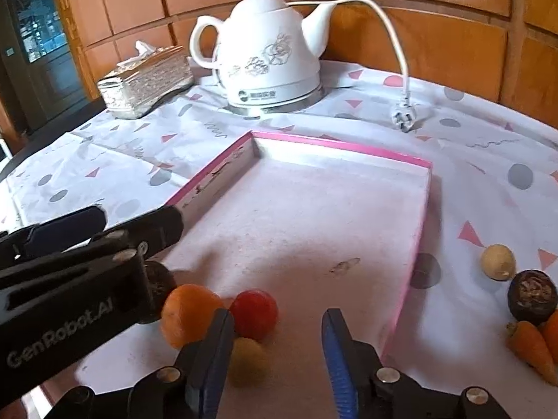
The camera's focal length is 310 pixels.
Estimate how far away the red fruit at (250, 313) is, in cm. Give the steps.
True size ≈ 2.8 cm
Edge pixels: (229, 306), (276, 322)
Apparent size = sqrt((276 - 229)^2 + (322 - 306)^2) = 50 px
Distance from the camera = focal length * true size / apparent size = 310 * 2.8 / 50 = 17.4 cm
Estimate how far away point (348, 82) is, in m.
0.43
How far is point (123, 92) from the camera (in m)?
0.47
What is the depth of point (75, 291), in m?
0.07
